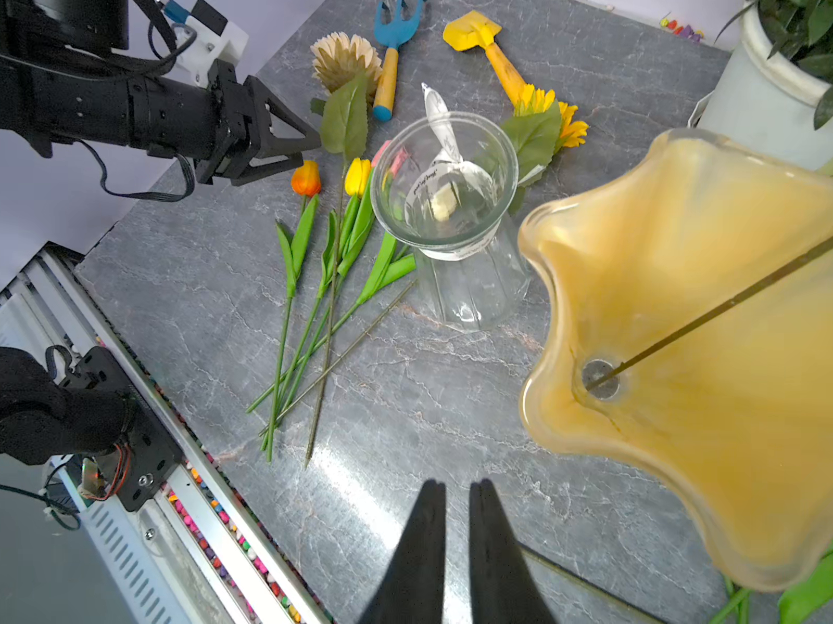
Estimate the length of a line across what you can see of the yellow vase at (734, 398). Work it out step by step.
Real size ~ 14.4 cm
Endpoints: (732, 142), (737, 582)
Apparent size = sqrt((737 - 732)**2 + (582 - 142)**2) = 440 px
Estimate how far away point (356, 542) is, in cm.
33.1
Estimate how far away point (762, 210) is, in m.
0.143
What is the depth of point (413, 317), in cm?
38.8
